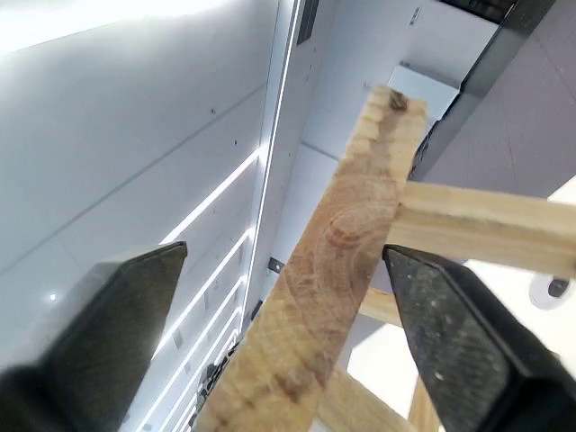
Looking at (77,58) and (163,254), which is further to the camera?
(77,58)

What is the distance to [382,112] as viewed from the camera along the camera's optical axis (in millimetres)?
143

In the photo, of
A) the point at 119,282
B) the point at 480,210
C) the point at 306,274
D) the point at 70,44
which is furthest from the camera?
the point at 70,44

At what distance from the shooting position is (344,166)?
0.404 feet

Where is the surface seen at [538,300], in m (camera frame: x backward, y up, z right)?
(-0.310, -0.078, 0.288)

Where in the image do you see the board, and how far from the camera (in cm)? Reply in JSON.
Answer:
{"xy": [333, 270], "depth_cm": 9.5}

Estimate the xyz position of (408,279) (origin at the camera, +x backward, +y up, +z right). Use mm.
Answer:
(-79, -14, 35)

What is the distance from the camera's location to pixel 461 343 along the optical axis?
2.40 inches

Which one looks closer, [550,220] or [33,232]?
[550,220]

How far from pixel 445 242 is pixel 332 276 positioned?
0.226 feet

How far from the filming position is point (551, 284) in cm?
30.5

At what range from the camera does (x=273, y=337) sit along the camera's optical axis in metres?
0.083

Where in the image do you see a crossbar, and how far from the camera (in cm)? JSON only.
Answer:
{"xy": [487, 225], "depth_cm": 12.0}

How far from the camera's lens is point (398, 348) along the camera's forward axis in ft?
1.923

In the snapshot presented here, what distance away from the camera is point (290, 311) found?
3.43 inches

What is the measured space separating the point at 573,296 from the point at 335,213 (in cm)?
32.5

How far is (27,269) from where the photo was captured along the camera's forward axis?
6.000ft

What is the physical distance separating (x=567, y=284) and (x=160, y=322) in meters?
0.391
